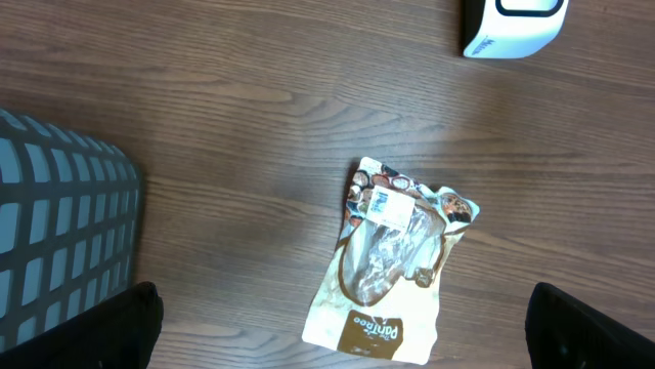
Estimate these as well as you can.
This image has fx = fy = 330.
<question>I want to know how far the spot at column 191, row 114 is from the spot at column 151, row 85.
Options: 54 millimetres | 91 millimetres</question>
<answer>54 millimetres</answer>
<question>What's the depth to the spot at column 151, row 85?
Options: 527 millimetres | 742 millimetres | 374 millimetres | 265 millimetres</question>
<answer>374 millimetres</answer>
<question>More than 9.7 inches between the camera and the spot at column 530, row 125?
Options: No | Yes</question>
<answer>Yes</answer>
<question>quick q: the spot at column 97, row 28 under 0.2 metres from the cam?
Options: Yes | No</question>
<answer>No</answer>
